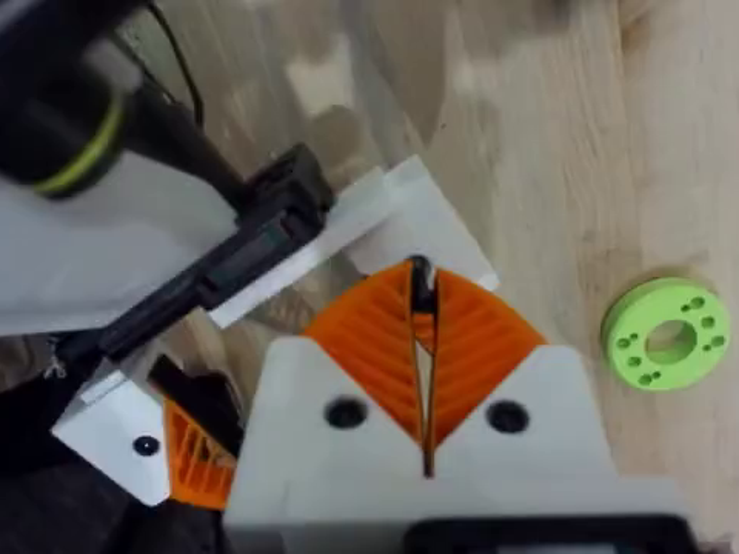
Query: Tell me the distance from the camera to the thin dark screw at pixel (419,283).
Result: About 19.3 cm.
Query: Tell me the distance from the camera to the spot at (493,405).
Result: About 14.2 cm.
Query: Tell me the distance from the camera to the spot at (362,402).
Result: About 14.3 cm.
